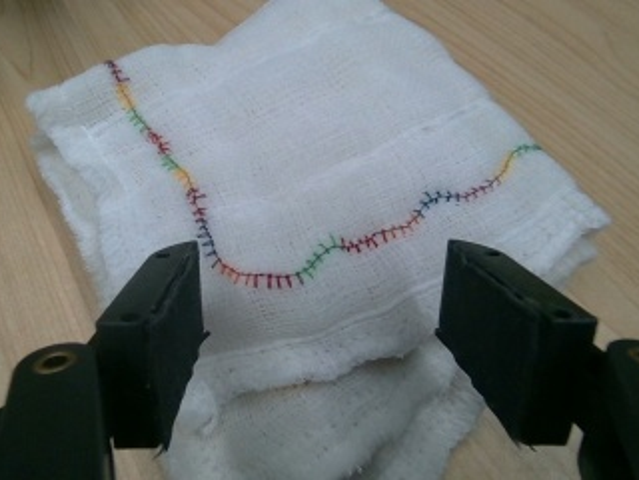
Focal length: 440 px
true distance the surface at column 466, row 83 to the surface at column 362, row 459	134 millimeters
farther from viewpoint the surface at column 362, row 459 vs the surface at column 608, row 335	The surface at column 608, row 335
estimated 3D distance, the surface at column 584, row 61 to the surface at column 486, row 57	43 millimeters
